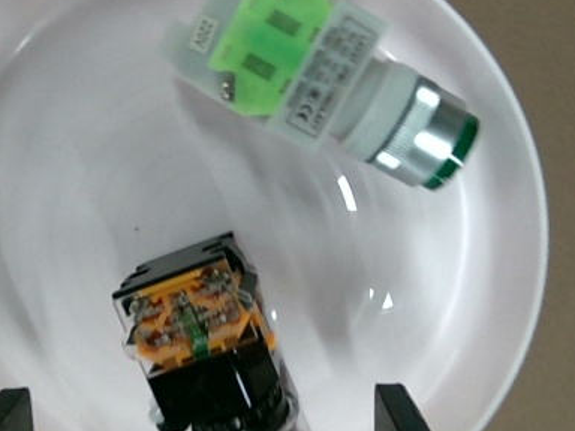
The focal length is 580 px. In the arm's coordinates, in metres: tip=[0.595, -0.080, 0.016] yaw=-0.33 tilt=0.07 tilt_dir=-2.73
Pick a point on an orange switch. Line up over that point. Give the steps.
Orange switch: pixel (199, 340)
Going straight down, the gripper lands at: (203, 395)
Error right in the image ≈ 0.000 m
Error up in the image ≈ 0.020 m
Image right, in the arm's axes = (cos(yaw), sin(yaw)) = (cos(-0.33), sin(-0.33)) = (0.946, -0.324)
Image up, in the arm's axes = (-sin(yaw), cos(yaw)) = (0.324, 0.946)
Move = error right × image right + error up × image up = 0.000 × (0.946, -0.324) + 0.020 × (0.324, 0.946) = (0.006, 0.019) m
Target = tip + move = (0.595, -0.080) + (0.006, 0.019) = (0.601, -0.061) m
Length of the move = √(0.006² + 0.019²) = 0.01992 m
Lined up already (within 0.02 m)? 0.01992 < 0.02, so yes
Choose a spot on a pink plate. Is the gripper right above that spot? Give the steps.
Pink plate: pixel (27, 196)
Going straight down, the gripper lands at: (203, 395)
Error right in the image ≈ -0.055 m
Error up in the image ≈ 0.054 m
Image right, in the arm's axes = (cos(yaw), sin(yaw)) = (cos(-0.33), sin(-0.33)) = (0.946, -0.324)
Image up, in the arm's axes = (-sin(yaw), cos(yaw)) = (0.324, 0.946)
Move = error right × image right + error up × image up = -0.055 × (0.946, -0.324) + 0.054 × (0.324, 0.946) = (-0.035, 0.069) m
Target = tip + move = (0.595, -0.080) + (-0.035, 0.069) = (0.560, -0.011) m
Length of the move = √((-0.035)² + 0.069²) = 0.077 m
Lined up (within 0.02 m)? 0.077 ≥ 0.02, so no
